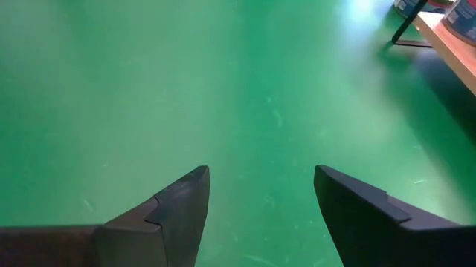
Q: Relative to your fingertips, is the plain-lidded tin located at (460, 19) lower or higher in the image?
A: higher
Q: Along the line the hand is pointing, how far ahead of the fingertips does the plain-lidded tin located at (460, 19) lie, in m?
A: 0.218 metres
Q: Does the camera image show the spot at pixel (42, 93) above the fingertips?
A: yes
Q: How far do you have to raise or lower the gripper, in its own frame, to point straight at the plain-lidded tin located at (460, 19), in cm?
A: up 8.3 centimetres
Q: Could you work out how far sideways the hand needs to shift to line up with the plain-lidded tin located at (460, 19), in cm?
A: right 24.6 centimetres
